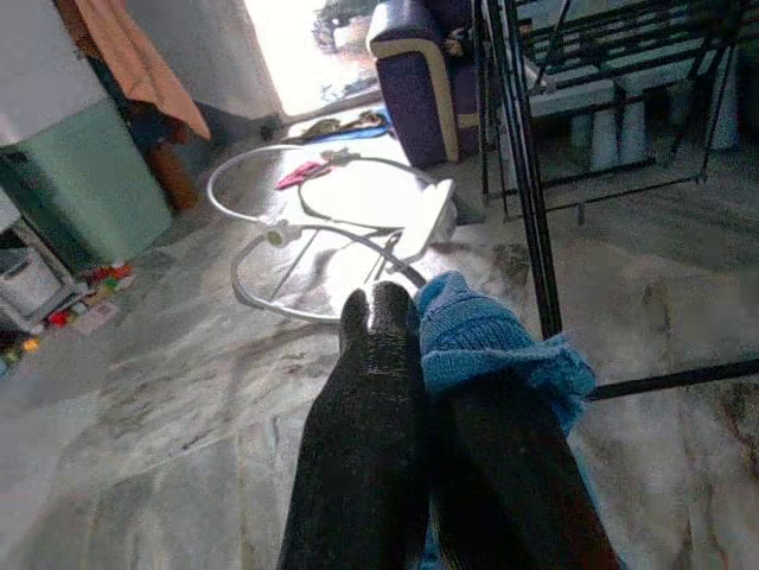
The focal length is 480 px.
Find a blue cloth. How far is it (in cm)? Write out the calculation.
Position in the image: (472, 337)
Edge pixels: (420, 319), (579, 415)
Size in the image = √((579 - 420)² + (415 - 319)²) = 186 px
Actual size ≈ 2.7 cm
Depth = focal length · actual size / size in the image = 480 · 2.7 / 186 = 7.0 cm
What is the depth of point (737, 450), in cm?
73.0
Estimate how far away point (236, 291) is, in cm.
122.0
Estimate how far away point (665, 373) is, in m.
0.86
